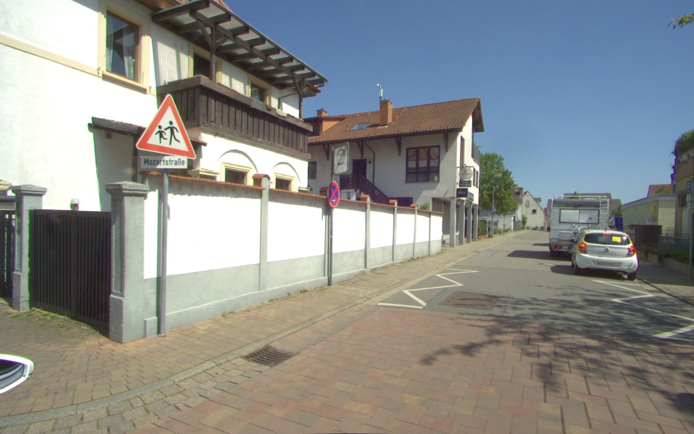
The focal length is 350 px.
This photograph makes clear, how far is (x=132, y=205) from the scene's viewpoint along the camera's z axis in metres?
4.31

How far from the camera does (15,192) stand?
6.61 m

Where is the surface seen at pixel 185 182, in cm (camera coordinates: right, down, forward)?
(-438, -107, 964)

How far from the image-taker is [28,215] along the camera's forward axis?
5626 millimetres

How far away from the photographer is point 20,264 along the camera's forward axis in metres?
5.69

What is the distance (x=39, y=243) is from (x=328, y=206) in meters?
5.32

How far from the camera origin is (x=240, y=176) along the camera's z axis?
395 inches

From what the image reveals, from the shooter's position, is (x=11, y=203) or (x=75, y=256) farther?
(x=11, y=203)

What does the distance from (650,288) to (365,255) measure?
7851 millimetres

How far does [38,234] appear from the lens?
569cm

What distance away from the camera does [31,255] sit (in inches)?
224

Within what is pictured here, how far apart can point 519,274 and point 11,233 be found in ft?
42.4

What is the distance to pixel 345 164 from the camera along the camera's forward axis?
804 cm

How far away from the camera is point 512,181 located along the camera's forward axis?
50.0 m

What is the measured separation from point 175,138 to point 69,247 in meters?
2.37

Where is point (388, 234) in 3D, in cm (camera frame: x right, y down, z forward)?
(141, 34, 1212)

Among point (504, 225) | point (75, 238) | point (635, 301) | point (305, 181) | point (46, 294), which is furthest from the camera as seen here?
point (504, 225)

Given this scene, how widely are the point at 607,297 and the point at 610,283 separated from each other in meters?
2.50

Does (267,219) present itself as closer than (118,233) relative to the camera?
No

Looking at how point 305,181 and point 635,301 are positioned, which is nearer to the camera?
point 635,301

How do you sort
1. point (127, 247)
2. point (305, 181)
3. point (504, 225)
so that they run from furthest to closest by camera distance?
point (504, 225) → point (305, 181) → point (127, 247)

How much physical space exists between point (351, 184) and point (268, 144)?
15.0m

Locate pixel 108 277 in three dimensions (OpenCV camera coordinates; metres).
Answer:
(-3.15, 0.68, 4.68)
